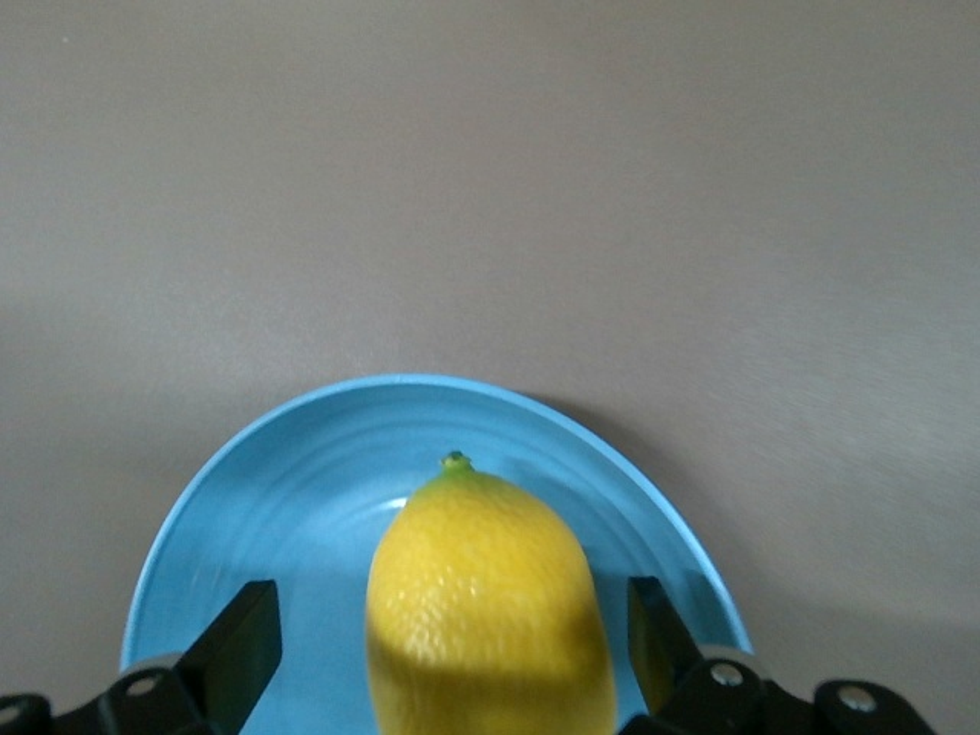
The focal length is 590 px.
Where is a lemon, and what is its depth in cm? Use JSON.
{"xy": [487, 643], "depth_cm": 12.8}
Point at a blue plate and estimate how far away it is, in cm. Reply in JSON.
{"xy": [294, 504], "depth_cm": 20.1}
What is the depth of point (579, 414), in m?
0.187
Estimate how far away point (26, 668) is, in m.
0.237
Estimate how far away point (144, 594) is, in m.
0.192
